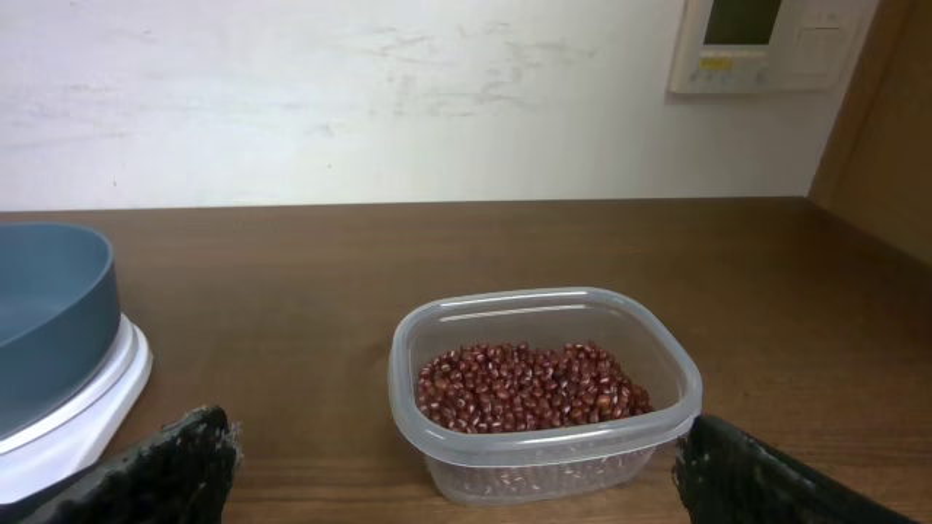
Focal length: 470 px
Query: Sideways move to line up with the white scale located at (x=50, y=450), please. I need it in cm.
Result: Probably 23 cm to the left.
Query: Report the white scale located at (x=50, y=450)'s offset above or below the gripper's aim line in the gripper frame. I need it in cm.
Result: 13 cm down in the wrist view.
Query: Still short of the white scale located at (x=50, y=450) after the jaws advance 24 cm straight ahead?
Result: Nope.
